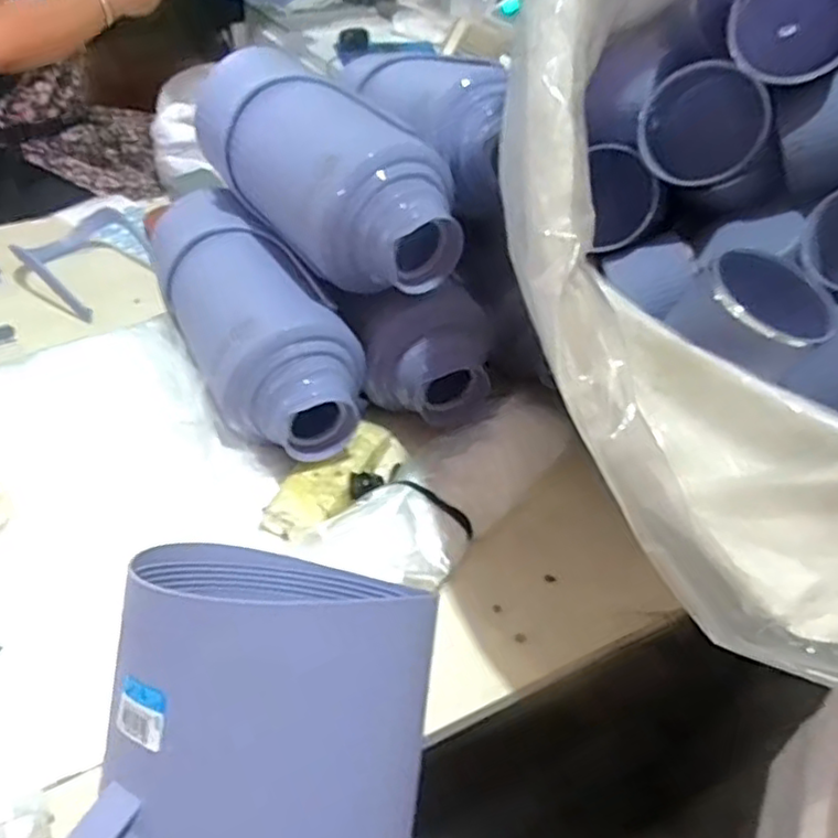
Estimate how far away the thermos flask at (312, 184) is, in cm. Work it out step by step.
Edges: (217, 63), (445, 280)
Physical size ≈ 32.5 cm
Size in the image = √((445 − 217)² + (280 − 63)²) = 315 px
Focal length ≈ 710 px
Depth = focal length × physical size ÷ size in the image = 710 × 32.5 ÷ 315 = 73.3 cm
